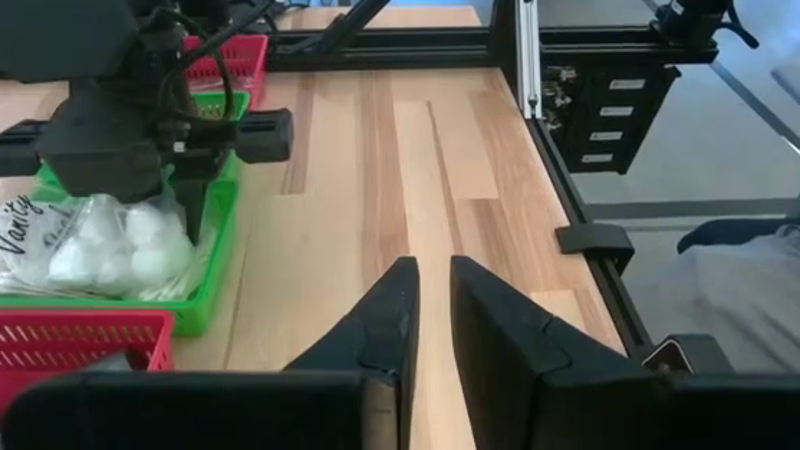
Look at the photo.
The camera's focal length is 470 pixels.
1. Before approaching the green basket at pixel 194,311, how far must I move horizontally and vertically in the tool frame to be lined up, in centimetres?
left 13.9 centimetres / down 11.3 centimetres
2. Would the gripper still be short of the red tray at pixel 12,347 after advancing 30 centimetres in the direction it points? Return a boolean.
false
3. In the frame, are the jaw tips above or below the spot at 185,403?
above
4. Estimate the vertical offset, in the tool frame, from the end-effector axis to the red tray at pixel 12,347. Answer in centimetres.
down 13.1 centimetres
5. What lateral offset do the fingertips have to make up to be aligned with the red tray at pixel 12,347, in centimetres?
left 25.0 centimetres
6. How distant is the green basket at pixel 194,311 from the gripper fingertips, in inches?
around 9.3 inches
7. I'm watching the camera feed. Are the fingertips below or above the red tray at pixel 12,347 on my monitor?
above
